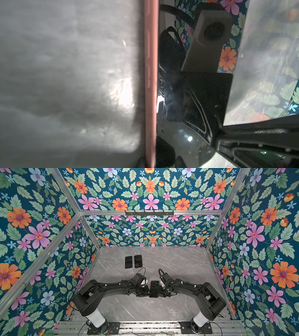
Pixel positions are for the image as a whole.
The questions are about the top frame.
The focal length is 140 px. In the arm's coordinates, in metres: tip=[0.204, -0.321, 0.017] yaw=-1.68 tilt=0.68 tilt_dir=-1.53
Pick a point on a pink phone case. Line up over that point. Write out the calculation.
Pink phone case: at (151, 51)
Going straight down, the gripper lands at: (159, 164)
Gap right in the picture ≈ -0.005 m
Gap up in the picture ≈ 0.072 m
Picture right, in the arm's axes = (cos(yaw), sin(yaw)) = (cos(-1.68), sin(-1.68)) = (-0.109, -0.994)
Picture up, in the arm's axes = (-sin(yaw), cos(yaw)) = (0.994, -0.109)
Move = gap right × picture right + gap up × picture up = -0.005 × (-0.109, -0.994) + 0.072 × (0.994, -0.109) = (0.072, -0.003) m
New position = tip + move = (0.204, -0.321) + (0.072, -0.003) = (0.276, -0.324) m
Length of the move = √(0.072² + (-0.003)²) = 0.072 m
Lined up already (within 0.02 m)? 0.072 ≥ 0.02, so no
